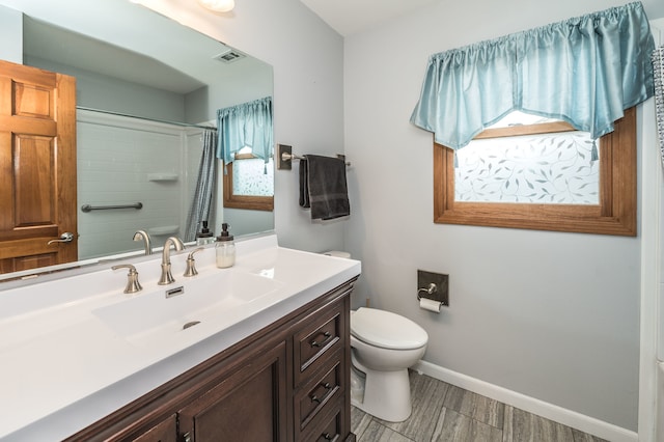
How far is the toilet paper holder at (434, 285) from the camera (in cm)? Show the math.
Opposite edges: (442, 273), (442, 305)
True size ≈ 20.2 cm
Size in pixels = 305 − 273 = 32 px
Focal length ≈ 300 px
Depth = focal length × true size ÷ size in pixels = 300 × 20.2 ÷ 32 = 189.4 cm
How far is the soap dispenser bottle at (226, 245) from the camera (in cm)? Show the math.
Opposite edges: (224, 222), (225, 268)
True size ≈ 19.5 cm
Size in pixels = √((225 − 224)² + (268 − 222)²) = 46 px
Depth = focal length × true size ÷ size in pixels = 300 × 19.5 ÷ 46 = 127.2 cm
